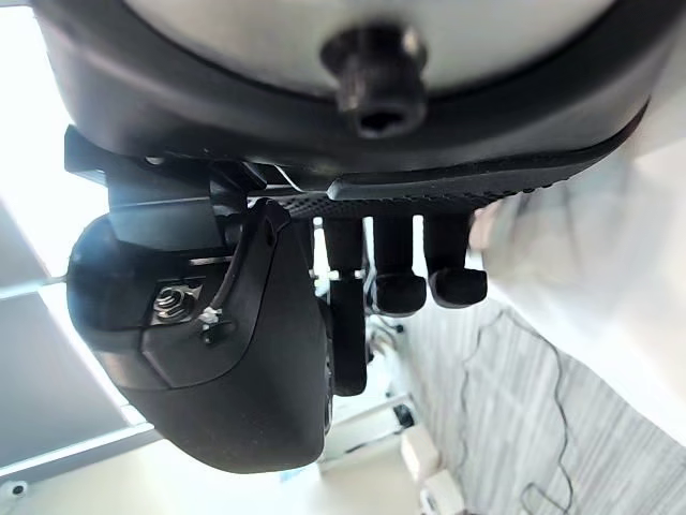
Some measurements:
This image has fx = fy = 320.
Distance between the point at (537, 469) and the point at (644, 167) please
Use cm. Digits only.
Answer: 145.2
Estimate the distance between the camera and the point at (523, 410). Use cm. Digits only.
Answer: 113.3
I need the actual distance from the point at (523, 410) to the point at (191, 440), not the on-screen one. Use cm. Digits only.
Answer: 133.9
